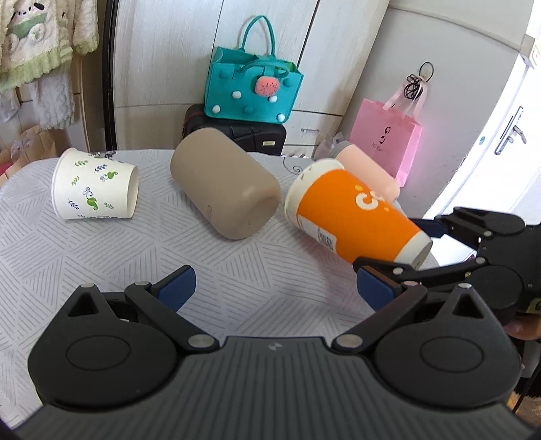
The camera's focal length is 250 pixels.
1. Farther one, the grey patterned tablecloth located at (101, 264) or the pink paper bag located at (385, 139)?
pink paper bag
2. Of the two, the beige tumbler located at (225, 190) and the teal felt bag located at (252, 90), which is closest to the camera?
beige tumbler
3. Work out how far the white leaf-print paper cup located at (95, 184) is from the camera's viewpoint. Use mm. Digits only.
185
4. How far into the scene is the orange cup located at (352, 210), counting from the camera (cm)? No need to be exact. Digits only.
20
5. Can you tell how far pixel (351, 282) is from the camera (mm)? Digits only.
256
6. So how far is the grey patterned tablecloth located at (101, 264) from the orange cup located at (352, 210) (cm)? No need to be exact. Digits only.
23
